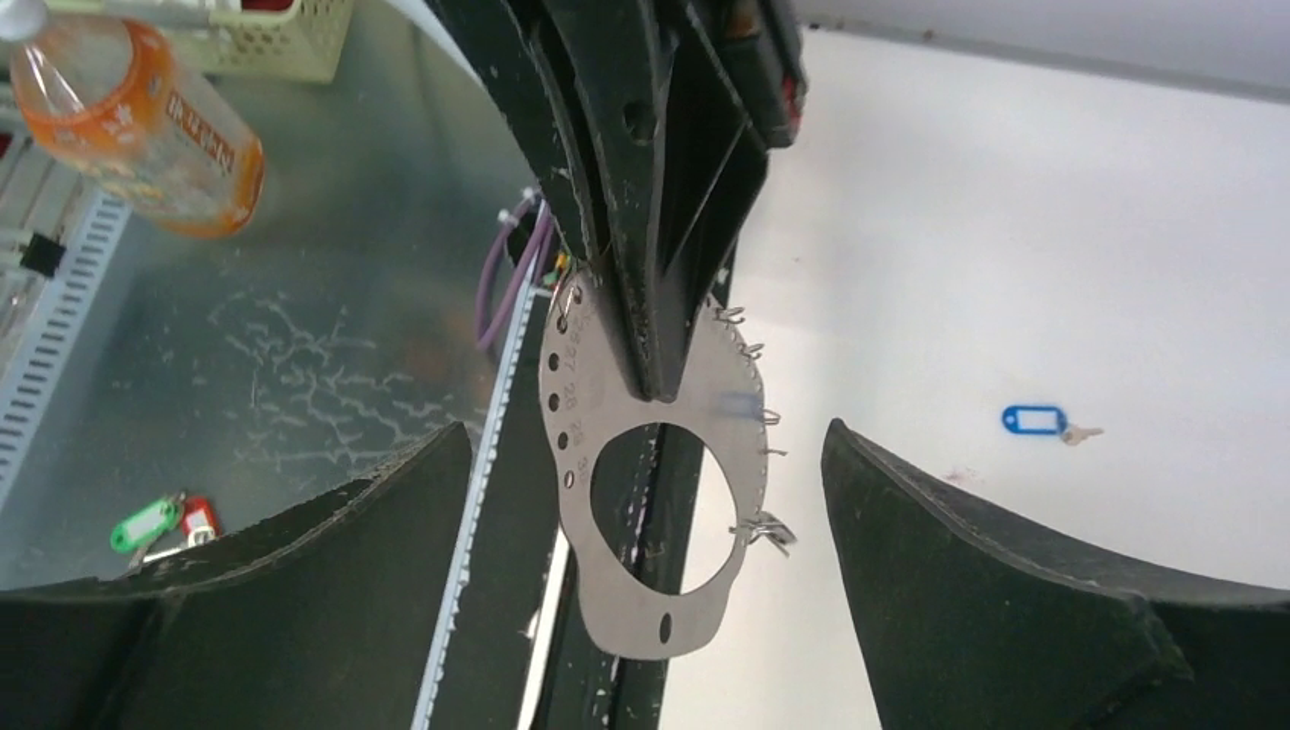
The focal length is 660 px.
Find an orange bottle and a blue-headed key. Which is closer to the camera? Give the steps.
Orange bottle: pixel (143, 122), depth ≈ 41.1 cm
Blue-headed key: pixel (1039, 420), depth ≈ 50.0 cm
Compare the depths: 41.1 < 50.0
Answer: orange bottle
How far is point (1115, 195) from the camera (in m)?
0.55
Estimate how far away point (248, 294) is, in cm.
51.7
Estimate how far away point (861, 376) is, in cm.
51.0
